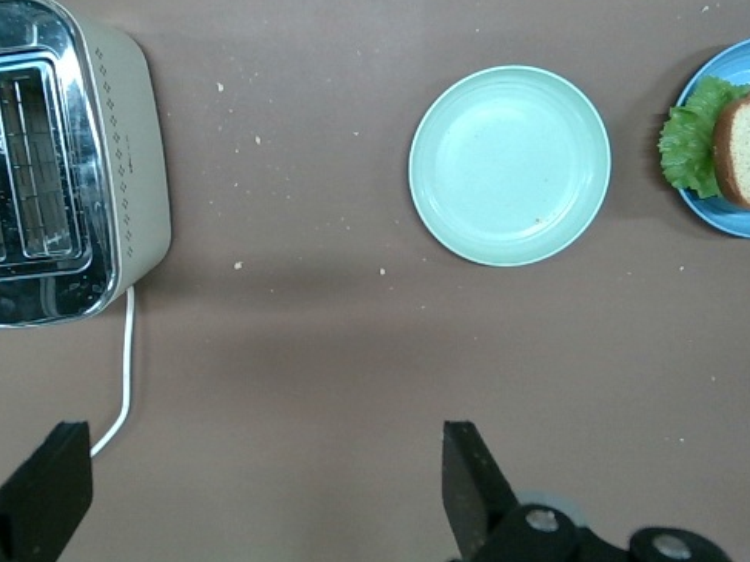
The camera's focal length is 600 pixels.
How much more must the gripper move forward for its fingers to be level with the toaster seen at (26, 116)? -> 312 mm
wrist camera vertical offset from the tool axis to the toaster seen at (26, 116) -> up: 108 mm
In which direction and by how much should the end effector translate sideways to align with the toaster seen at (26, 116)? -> left: 210 mm
